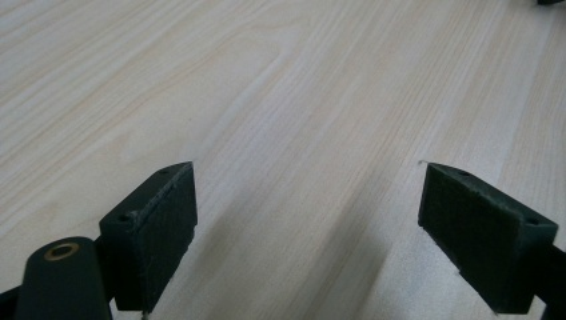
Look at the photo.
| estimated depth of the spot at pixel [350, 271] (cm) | 11 |
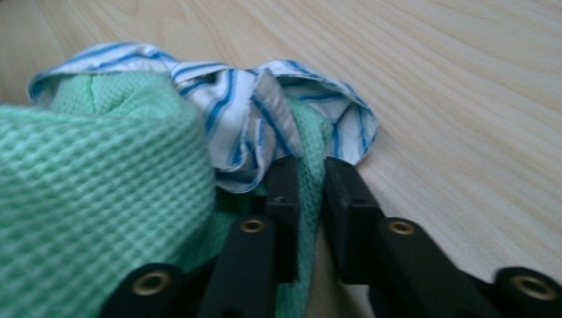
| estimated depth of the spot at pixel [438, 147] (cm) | 12 |
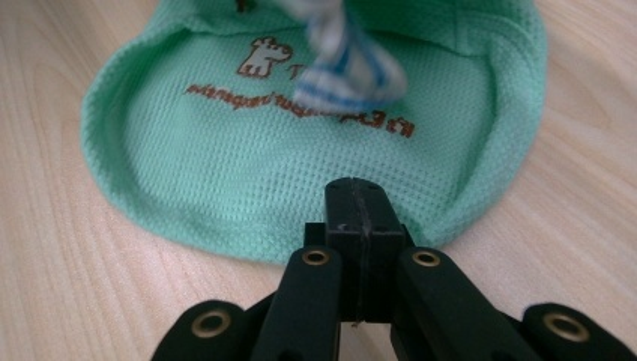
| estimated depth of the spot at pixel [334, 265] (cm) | 7 |
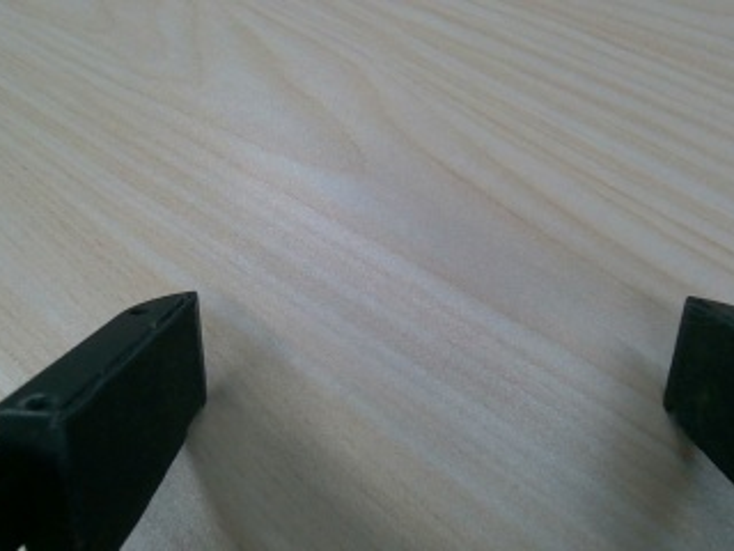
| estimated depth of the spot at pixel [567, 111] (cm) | 13 |
